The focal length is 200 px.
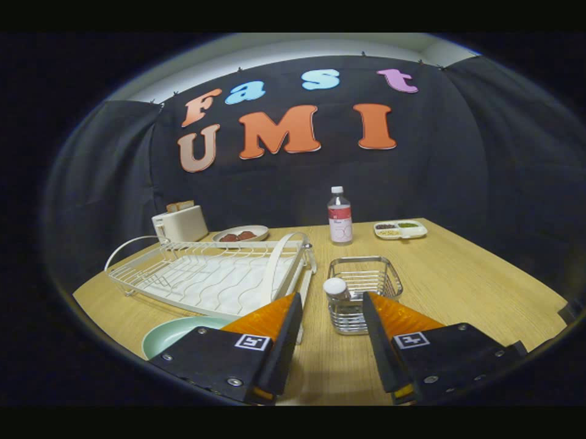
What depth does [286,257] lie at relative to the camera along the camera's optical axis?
0.474 meters

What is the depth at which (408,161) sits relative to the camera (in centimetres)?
64.7

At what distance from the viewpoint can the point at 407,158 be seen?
646mm

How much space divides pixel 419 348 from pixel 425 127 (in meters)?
0.875

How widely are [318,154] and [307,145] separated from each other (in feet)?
0.188

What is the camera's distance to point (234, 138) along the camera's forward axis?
0.746 m

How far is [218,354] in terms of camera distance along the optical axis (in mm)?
62

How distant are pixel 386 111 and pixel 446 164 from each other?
1.142 ft

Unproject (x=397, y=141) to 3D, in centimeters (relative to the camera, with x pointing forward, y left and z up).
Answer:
(63.7, -38.7, 35.5)

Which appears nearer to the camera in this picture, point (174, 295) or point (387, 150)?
point (174, 295)

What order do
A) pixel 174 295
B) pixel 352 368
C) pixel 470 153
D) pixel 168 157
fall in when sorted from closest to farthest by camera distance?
pixel 352 368
pixel 174 295
pixel 470 153
pixel 168 157

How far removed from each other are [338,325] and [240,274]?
0.261 metres

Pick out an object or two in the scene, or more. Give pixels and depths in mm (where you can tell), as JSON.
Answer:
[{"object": "red label", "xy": [340, 216], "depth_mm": 497}, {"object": "white bottle cap", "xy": [336, 286], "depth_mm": 203}, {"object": "small wire basket", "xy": [369, 282]}, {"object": "wooden table", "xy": [478, 286], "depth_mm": 215}, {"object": "white wire dish rack", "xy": [204, 277]}, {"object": "pale green plate", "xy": [173, 331]}]

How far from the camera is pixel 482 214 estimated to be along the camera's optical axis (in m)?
0.595

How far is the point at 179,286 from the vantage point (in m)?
0.360

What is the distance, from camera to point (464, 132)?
0.541m

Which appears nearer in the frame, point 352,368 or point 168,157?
point 352,368

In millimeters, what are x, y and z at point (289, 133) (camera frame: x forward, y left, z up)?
(701, 25, 378)
